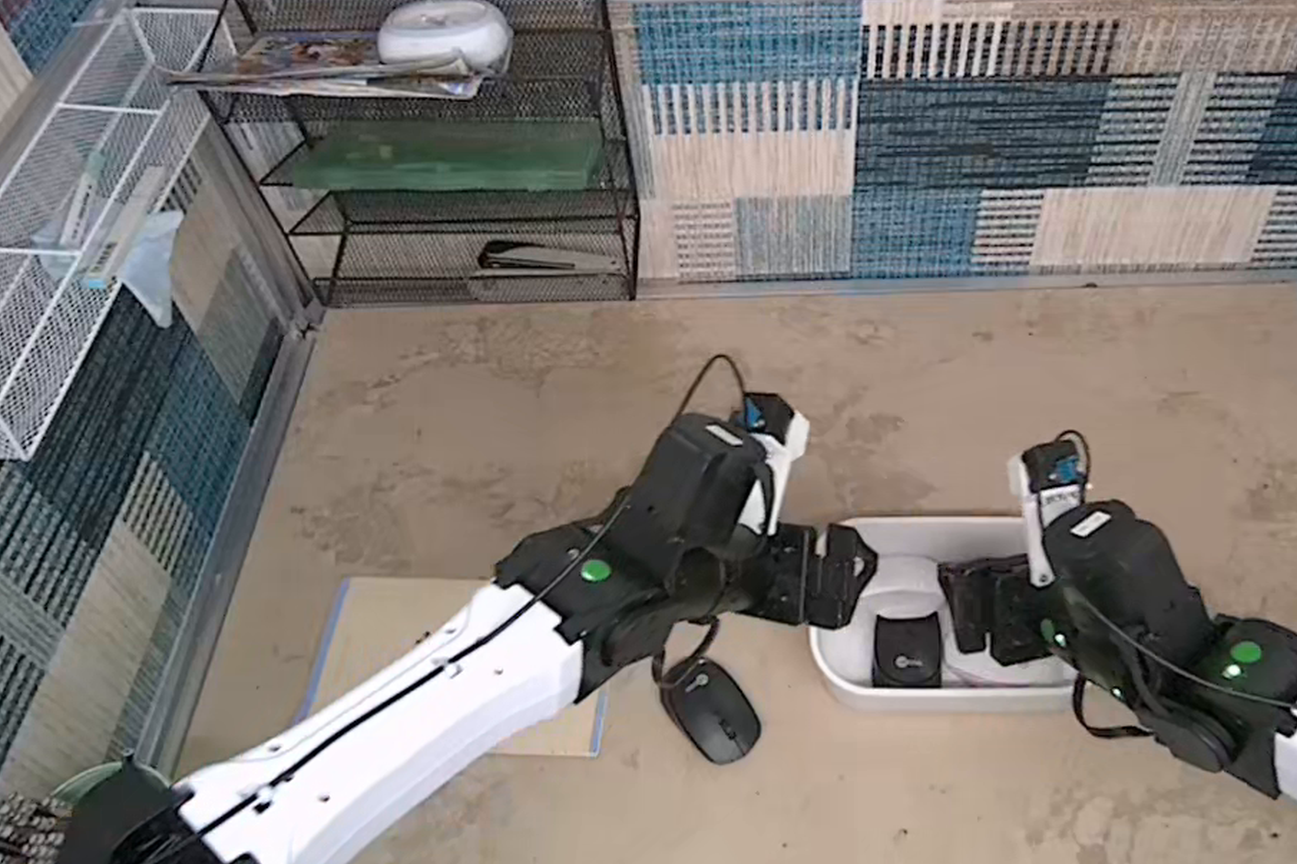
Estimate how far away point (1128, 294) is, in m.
1.22
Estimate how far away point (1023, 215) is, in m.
1.21
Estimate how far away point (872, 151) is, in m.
1.13
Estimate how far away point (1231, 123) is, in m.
1.12
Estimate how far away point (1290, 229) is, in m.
1.22
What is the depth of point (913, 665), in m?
0.91
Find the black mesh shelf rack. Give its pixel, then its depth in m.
(452, 139), 1.100 m
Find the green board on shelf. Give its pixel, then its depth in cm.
(443, 156), 98.6 cm
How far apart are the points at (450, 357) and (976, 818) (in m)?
0.71
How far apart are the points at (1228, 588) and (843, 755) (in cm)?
38.3
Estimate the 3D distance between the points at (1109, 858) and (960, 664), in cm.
18.6
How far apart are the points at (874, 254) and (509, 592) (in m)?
0.78
